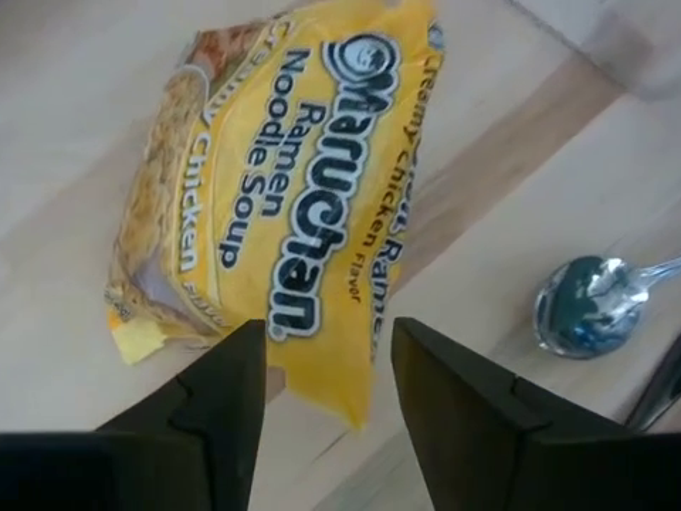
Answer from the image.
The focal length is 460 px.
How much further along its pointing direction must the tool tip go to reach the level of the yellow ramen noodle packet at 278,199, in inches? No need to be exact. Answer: 1 inch
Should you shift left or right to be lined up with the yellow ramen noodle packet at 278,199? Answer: left
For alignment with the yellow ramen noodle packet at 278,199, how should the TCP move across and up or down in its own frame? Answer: left 0.014 m, up 0.028 m
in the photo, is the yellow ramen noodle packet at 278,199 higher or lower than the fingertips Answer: higher
